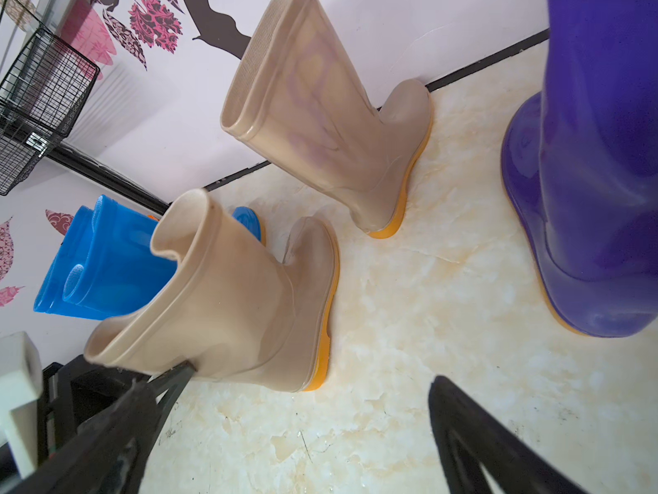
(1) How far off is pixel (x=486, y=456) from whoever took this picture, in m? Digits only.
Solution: 0.076
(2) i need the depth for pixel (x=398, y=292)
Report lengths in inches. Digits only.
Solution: 15.0
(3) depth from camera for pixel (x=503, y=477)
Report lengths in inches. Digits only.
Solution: 2.8
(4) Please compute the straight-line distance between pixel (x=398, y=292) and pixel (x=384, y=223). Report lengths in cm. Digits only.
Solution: 8.6
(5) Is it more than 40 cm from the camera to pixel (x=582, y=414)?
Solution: no
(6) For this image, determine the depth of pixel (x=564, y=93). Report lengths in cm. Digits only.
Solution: 15.5
